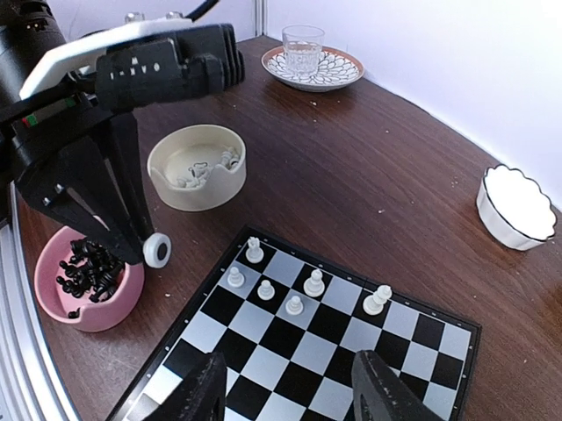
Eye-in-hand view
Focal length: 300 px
What's the forward offset of the pink bowl located at [98, 316] from the fingertips along the tool axis (m)?

Approx. 0.102 metres

Is the scalloped white bowl located at [515, 212] less than 0.2 metres from the gripper's fingertips? Return a boolean.

False

how far ahead of the gripper tips is the board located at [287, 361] along its axis
I need it in m.

Approx. 0.098 metres

Relative to the hand, does the pink bowl located at [98, 316] fall on the left or right?

Left

